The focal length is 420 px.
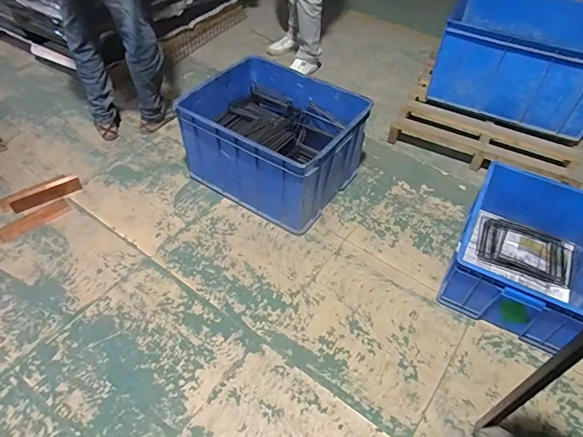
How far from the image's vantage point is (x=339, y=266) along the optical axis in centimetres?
148.3

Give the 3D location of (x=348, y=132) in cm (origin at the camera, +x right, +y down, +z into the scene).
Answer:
(19.8, -29.9, 146.8)

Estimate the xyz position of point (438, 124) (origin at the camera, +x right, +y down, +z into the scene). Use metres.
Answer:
(0.672, -0.432, 1.937)

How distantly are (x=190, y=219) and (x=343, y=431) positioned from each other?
90.6cm

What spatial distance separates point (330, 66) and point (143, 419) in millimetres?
1969

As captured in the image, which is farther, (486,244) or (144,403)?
(486,244)

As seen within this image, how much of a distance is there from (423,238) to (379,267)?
23.3cm

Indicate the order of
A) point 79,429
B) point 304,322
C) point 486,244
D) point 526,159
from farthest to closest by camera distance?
1. point 526,159
2. point 486,244
3. point 304,322
4. point 79,429

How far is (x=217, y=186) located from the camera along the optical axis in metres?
1.669

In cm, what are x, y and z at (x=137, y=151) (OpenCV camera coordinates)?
(-67.6, -29.6, 185.7)

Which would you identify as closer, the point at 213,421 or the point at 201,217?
the point at 213,421

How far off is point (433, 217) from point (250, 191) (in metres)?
0.719

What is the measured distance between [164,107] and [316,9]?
0.875 m

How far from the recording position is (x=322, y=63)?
2388mm

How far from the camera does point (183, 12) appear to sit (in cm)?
233.9

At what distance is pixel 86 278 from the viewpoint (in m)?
1.425

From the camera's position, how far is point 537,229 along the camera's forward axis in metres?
1.590

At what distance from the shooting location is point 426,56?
8.030 feet

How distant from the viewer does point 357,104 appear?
1614mm

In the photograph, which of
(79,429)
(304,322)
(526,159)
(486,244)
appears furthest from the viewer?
(526,159)

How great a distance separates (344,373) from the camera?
123.4 cm

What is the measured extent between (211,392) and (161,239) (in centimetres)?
60.0

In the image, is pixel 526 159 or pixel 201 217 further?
pixel 526 159
